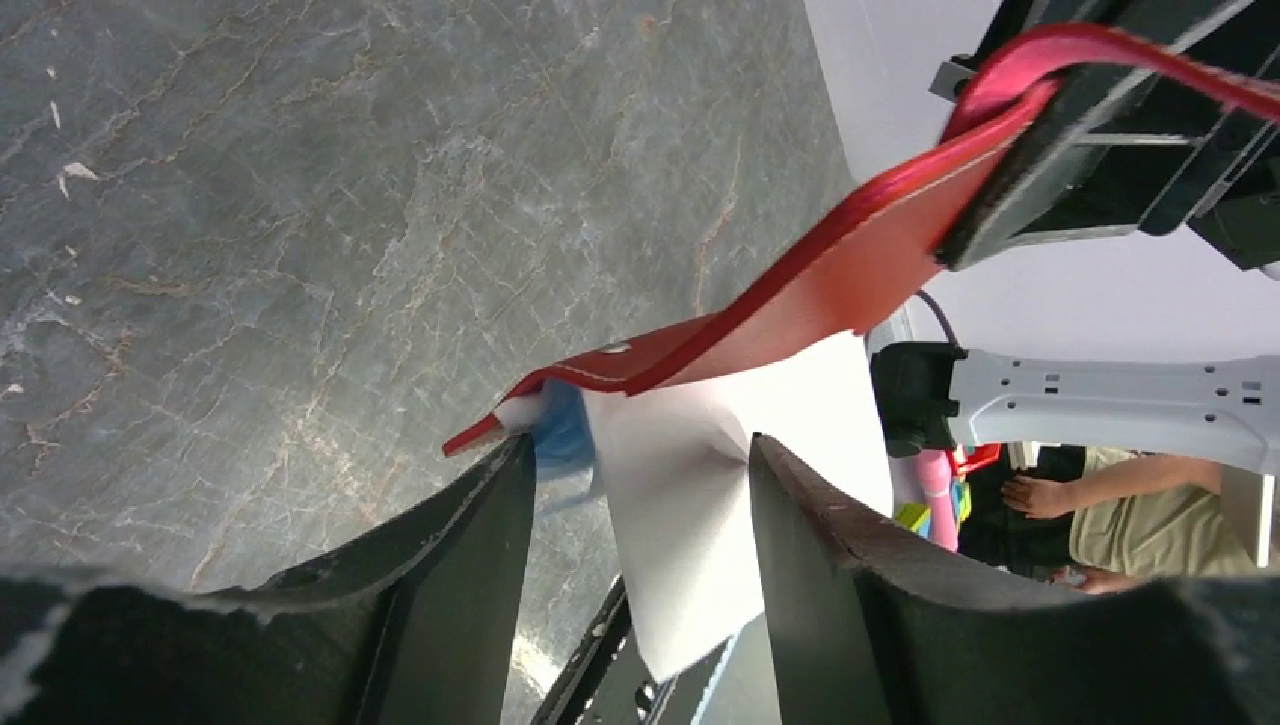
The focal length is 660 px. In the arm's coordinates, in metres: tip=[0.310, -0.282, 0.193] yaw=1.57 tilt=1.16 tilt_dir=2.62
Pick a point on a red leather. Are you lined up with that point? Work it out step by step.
Red leather: pixel (824, 265)
Going straight down, the gripper lands at: (641, 445)
Offset right in the image ≈ -0.019 m (measured in the arm's xy plane; from this camera angle, the point appears right of the landing spot)
Offset up in the image ≈ 0.032 m
Image right, in the arm's axes = (cos(yaw), sin(yaw)) = (cos(1.57), sin(1.57)) = (0.001, 1.000)
Image up, in the arm's axes = (-sin(yaw), cos(yaw)) = (-1.000, 0.001)
Move = offset right × image right + offset up × image up = -0.019 × (0.001, 1.000) + 0.032 × (-1.000, 0.001) = (-0.032, -0.019) m
Goal = tip + move = (0.310, -0.282) + (-0.032, -0.019) = (0.278, -0.301) m
Distance to move = √((-0.032)² + (-0.019)²) = 0.037 m
Lined up (within 0.02 m)? 0.037 ≥ 0.02, so no
